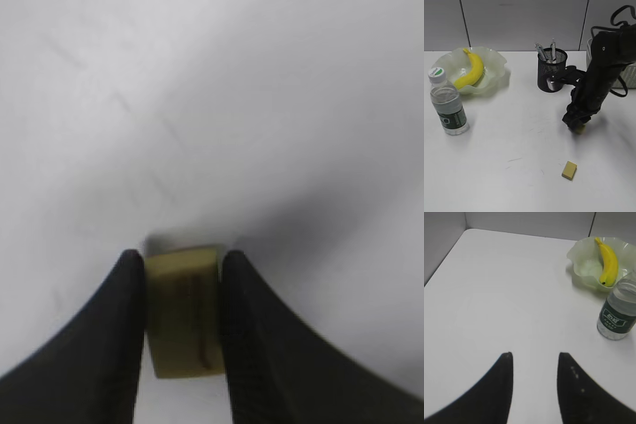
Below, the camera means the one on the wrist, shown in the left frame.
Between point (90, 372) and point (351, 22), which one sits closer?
point (90, 372)

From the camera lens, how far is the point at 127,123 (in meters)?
0.115

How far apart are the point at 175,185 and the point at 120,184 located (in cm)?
1.6

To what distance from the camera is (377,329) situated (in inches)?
5.47

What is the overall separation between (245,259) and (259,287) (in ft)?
0.053

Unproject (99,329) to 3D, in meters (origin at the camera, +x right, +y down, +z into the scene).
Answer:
(-0.021, 0.022, 0.080)

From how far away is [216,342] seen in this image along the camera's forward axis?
0.119m

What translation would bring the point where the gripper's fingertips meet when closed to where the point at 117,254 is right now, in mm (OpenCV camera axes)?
(-20, -8, 7)

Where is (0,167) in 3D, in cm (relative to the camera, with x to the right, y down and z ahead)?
(-5.9, -1.2, 11.9)

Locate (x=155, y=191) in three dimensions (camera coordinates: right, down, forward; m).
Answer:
(-0.016, -0.006, 0.122)

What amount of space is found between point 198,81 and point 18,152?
0.053 meters

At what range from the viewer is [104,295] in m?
0.093

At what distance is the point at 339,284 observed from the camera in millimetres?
133

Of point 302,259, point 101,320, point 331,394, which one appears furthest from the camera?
point 302,259

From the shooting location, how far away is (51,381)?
6.4 centimetres

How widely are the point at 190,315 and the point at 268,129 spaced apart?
0.176 ft

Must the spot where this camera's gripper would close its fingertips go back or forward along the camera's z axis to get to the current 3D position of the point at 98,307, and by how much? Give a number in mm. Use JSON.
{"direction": "back", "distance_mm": 34}

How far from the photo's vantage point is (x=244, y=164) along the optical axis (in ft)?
0.392

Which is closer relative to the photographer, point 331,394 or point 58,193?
point 331,394

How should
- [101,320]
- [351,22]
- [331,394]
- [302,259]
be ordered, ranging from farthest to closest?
1. [302,259]
2. [351,22]
3. [101,320]
4. [331,394]

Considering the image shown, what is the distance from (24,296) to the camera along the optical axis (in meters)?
0.133

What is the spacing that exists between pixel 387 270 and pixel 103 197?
86 mm

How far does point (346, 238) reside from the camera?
12.8 cm

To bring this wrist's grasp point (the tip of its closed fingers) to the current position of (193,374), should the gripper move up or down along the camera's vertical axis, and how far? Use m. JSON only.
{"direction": "down", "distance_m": 0.024}

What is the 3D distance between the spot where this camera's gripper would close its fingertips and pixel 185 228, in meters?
0.017

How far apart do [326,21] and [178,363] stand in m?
0.096

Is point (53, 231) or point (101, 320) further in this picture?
point (53, 231)
